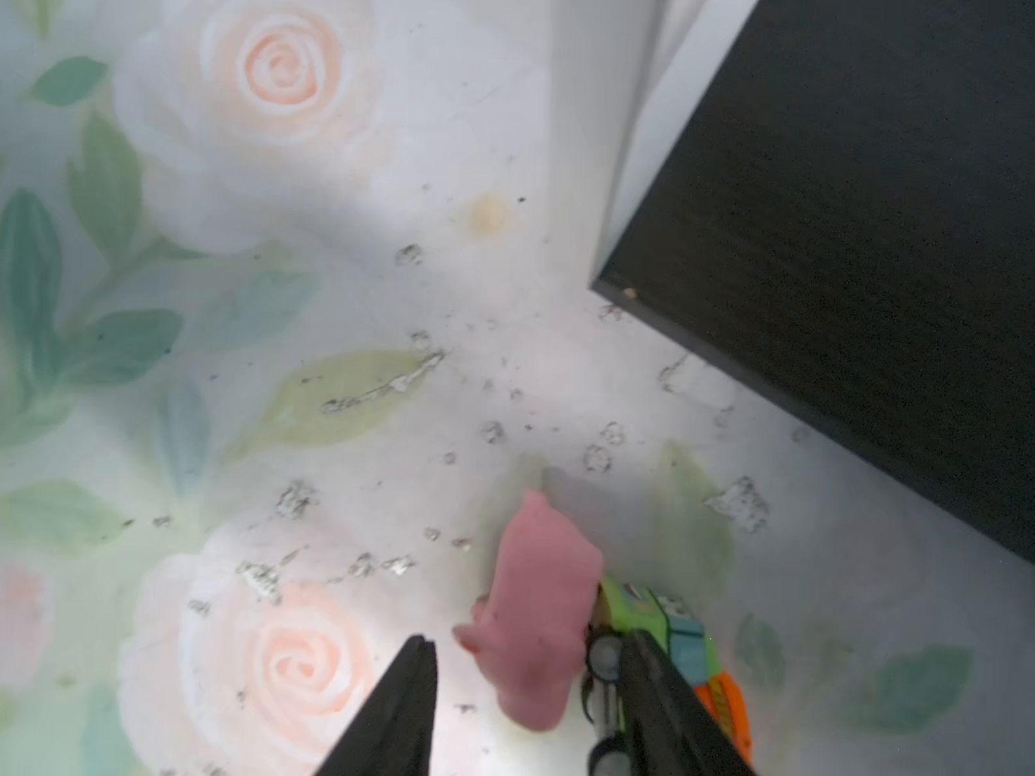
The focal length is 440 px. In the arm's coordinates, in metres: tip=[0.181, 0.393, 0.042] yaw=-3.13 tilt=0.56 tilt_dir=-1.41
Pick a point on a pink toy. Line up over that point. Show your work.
Pink toy: pixel (524, 637)
Going straight down, the gripper lands at: (519, 632)
Error right in the image ≈ 0.001 m
Error up in the image ≈ -0.001 m
Image right, in the arm's axes = (cos(yaw), sin(yaw)) = (cos(-3.13), sin(-3.13)) = (-1.000, -0.012)
Image up, in the arm's axes = (-sin(yaw), cos(yaw)) = (0.012, -1.000)
Move = error right × image right + error up × image up = 0.001 × (-1.000, -0.012) + (-0.001) × (0.012, -1.000) = (-0.001, 0.001) m
Goal = tip + move = (0.181, 0.393) + (-0.001, 0.001) = (0.180, 0.394) m
Length of the move = √((-0.001)² + 0.001²) = 0.001 m
Lined up before moving (within 0.02 m)? 0.001 < 0.02, so yes
